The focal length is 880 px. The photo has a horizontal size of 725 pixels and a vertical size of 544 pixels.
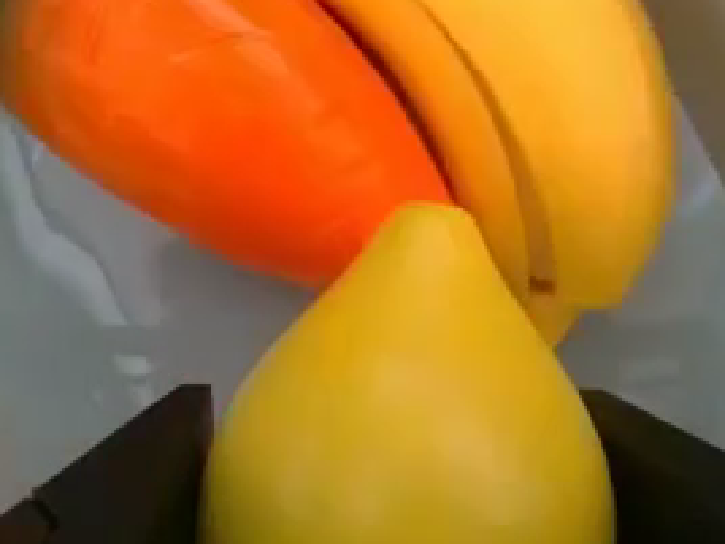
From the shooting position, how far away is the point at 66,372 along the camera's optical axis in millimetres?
137

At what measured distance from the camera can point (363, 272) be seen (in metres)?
0.088

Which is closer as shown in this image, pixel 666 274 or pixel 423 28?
pixel 423 28

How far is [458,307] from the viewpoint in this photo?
8.3 centimetres

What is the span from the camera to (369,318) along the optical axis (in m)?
0.084

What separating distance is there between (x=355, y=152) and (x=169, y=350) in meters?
0.052

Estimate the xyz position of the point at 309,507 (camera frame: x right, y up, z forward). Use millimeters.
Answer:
(-5, -21, 77)

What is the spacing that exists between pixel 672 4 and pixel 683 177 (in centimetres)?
2.6

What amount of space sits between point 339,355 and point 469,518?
19mm

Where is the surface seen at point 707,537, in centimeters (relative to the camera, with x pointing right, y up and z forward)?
(3.0, -2.3, 7.8)

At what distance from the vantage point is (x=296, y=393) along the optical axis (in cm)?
8.3

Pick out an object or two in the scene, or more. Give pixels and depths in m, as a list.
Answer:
- banana (469,20): 0.105 m
- small yellow fruit (399,507): 0.075 m
- carrot (198,74): 0.102 m

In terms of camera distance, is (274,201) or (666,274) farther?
(666,274)

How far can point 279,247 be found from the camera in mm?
109

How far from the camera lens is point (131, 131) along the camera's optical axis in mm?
104

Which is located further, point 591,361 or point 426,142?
point 591,361

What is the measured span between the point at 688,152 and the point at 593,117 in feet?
0.121

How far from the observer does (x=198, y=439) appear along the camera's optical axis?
9.2 centimetres
